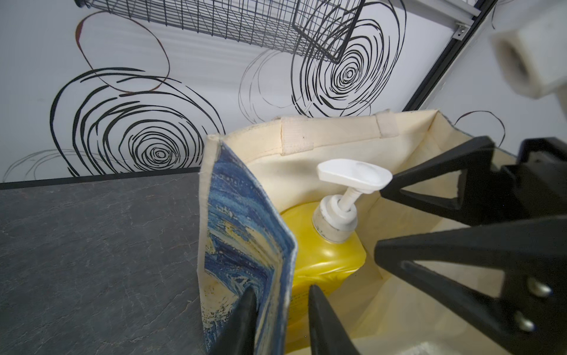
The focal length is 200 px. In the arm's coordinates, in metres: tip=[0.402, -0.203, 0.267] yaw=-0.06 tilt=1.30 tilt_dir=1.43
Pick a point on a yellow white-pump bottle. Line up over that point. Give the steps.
Yellow white-pump bottle: pixel (324, 258)
Spot straight below the gripper: (281, 292)
Error right in the image ≈ 0.051 m
Error up in the image ≈ 0.045 m
Image right, in the arm's axes = (cos(yaw), sin(yaw)) = (cos(-0.06), sin(-0.06)) = (0.998, -0.060)
Image up, in the arm's axes = (-sin(yaw), cos(yaw)) = (0.060, 0.998)
Move = error right × image right + error up × image up = 0.051 × (0.998, -0.060) + 0.045 × (0.060, 0.998) = (0.054, 0.042) m
Goal = tip + move = (0.402, -0.203) + (0.054, 0.042) = (0.456, -0.161) m
Length of the move = √(0.054² + 0.042²) = 0.068 m
Already lined up (within 0.02 m)? 0.068 ≥ 0.02, so no
